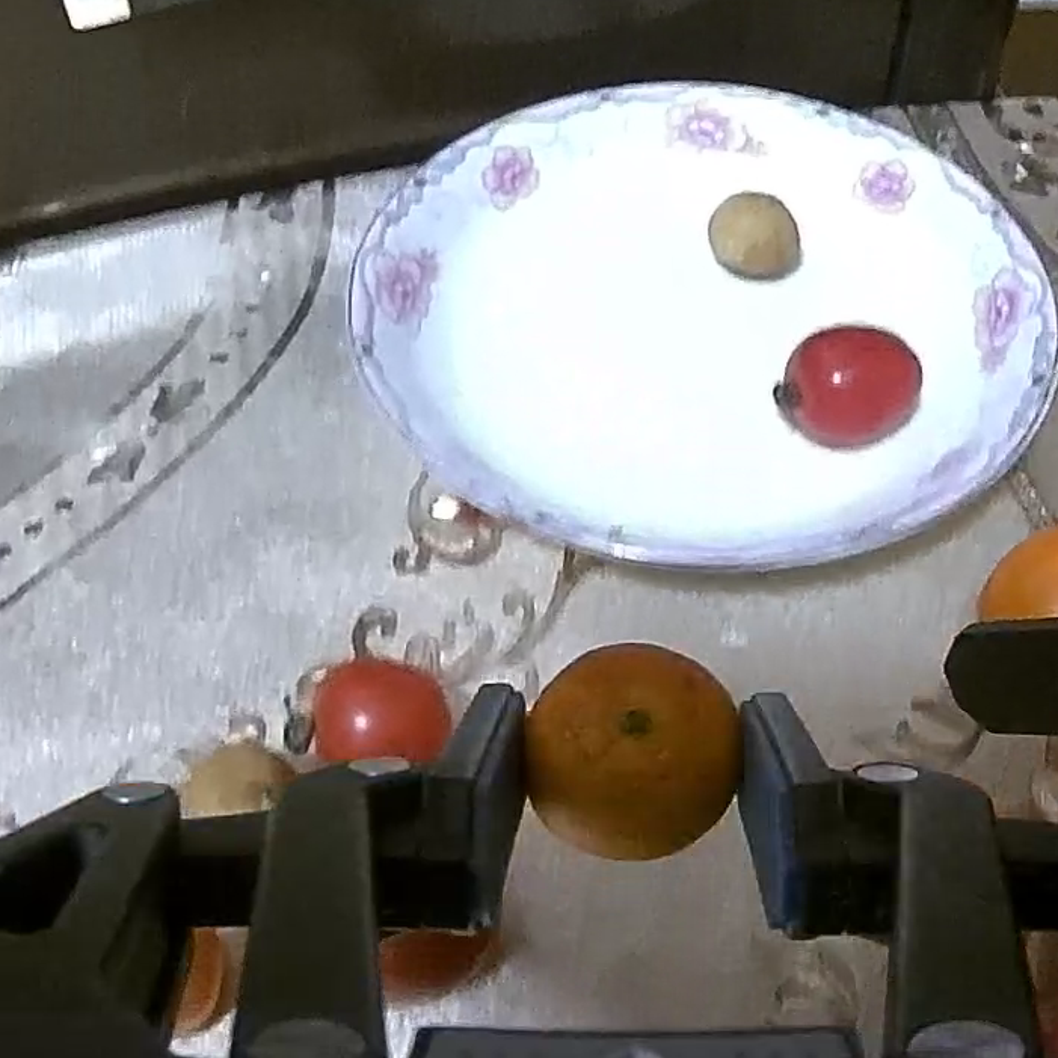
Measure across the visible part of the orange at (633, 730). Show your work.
Actual size ≈ 2.9 cm
Edge pixels: (633, 643), (633, 862)
Size in pixels = 862 - 643 = 219 px
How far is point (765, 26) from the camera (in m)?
0.355
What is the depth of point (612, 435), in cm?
27.8
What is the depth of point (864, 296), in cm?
31.2
